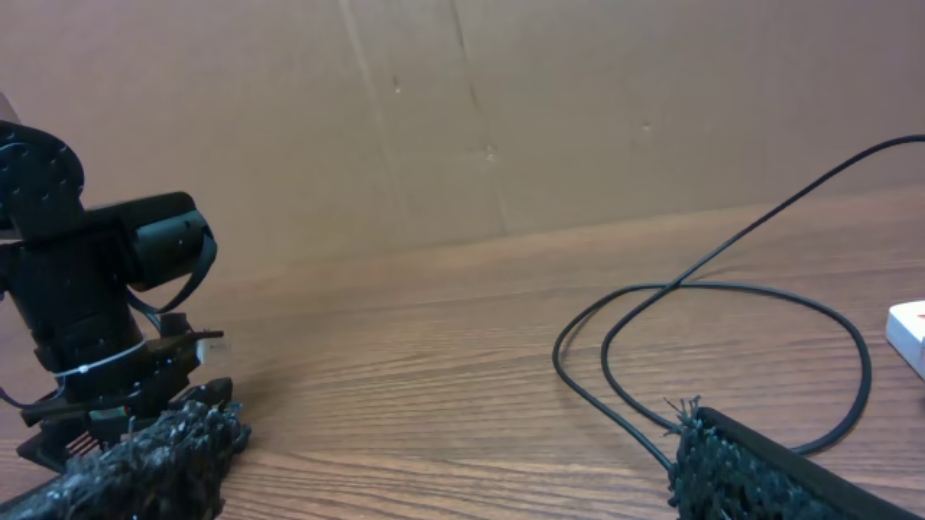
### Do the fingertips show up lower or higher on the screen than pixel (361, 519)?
In the image, the fingertips appear higher than pixel (361, 519).

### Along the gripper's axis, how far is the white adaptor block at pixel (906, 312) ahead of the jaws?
Around 7.3 inches to go.

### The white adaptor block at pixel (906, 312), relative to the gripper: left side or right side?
Right!

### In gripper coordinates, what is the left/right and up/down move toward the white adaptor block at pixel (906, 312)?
The gripper should go 11.2 inches to the right and 3.3 inches down.

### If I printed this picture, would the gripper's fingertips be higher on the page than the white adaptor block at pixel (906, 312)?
No.

